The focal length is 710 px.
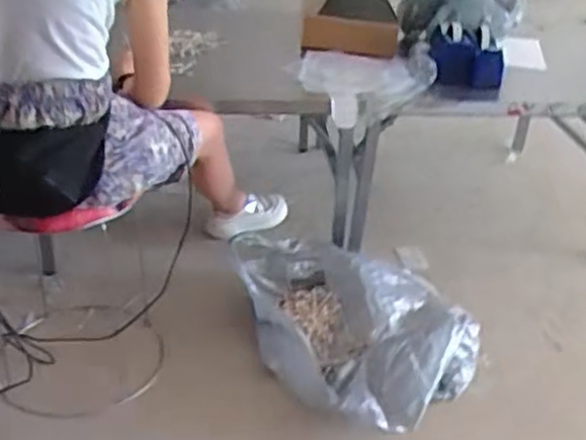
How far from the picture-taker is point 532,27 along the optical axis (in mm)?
2073

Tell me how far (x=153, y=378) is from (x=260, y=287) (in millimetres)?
321

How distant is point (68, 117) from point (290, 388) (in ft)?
2.34

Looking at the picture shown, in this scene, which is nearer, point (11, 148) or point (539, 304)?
point (11, 148)

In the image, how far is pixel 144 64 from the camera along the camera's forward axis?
1.23 metres

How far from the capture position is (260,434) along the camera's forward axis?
1.37 metres

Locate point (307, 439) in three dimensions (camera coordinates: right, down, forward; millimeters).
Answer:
(27, 425, 1361)

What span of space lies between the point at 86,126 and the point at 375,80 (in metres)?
0.81

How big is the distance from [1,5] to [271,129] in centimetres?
141.8

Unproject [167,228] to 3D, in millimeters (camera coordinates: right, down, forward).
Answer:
(-366, 24, 2055)

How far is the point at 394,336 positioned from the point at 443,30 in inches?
33.17

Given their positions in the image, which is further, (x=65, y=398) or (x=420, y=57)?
(x=420, y=57)

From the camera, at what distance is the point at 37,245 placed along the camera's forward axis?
5.556 ft

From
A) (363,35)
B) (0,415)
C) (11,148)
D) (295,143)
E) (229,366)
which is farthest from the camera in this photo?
(295,143)

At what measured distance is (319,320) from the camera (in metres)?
1.54

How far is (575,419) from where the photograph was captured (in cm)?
140.8

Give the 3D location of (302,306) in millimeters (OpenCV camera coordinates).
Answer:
(20, 194, 1577)

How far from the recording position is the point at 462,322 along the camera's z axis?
4.925 ft

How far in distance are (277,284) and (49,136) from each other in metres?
0.71

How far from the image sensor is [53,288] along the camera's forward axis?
1667mm

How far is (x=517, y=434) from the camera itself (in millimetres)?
1375

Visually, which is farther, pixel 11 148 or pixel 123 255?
pixel 123 255

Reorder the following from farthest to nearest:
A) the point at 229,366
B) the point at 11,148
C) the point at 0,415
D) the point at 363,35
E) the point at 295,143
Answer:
the point at 295,143 > the point at 363,35 > the point at 229,366 > the point at 0,415 > the point at 11,148
